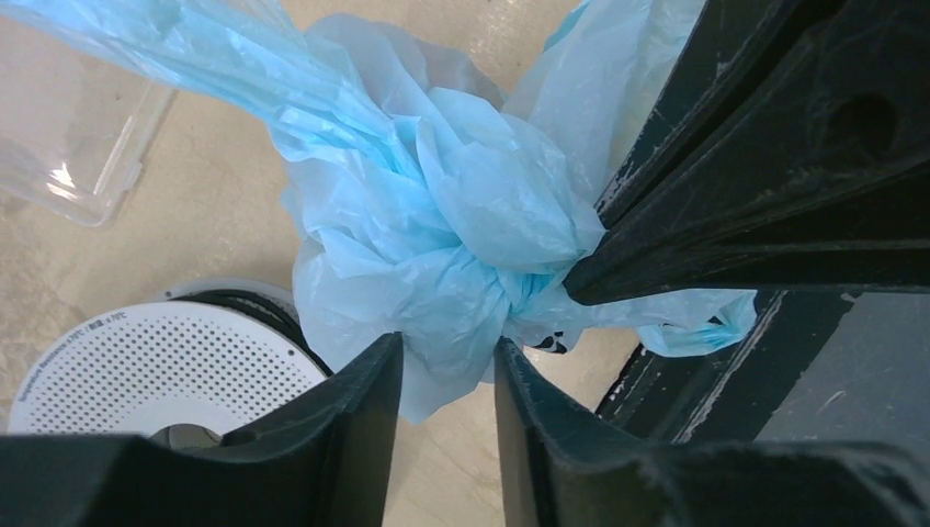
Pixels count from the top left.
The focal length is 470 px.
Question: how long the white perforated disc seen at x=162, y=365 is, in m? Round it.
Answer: Judging from the image, the white perforated disc seen at x=162, y=365 is about 0.15 metres long.

